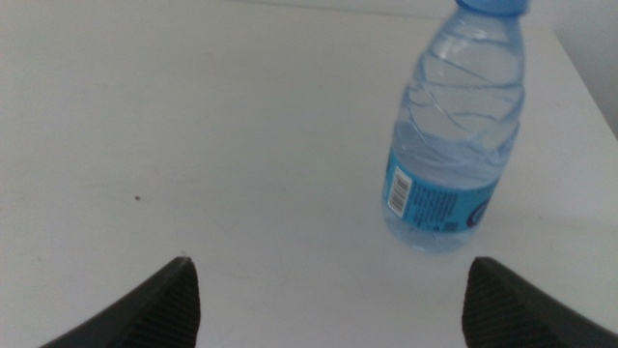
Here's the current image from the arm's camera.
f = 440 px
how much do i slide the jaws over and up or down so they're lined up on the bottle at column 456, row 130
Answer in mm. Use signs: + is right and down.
(65, -17)
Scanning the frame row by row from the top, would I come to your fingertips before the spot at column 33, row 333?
yes
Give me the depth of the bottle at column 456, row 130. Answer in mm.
213
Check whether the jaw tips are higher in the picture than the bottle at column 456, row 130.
no
